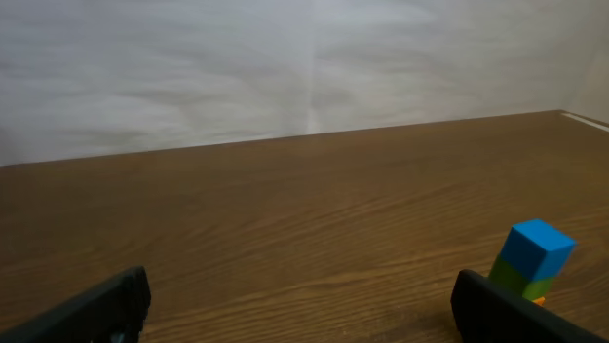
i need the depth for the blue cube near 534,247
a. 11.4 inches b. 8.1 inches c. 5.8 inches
b
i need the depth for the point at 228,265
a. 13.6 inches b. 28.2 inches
a
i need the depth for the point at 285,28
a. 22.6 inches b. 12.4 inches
a
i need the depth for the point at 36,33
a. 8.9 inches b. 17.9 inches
b
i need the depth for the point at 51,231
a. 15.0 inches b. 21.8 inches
a
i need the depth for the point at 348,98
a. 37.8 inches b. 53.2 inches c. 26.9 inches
c
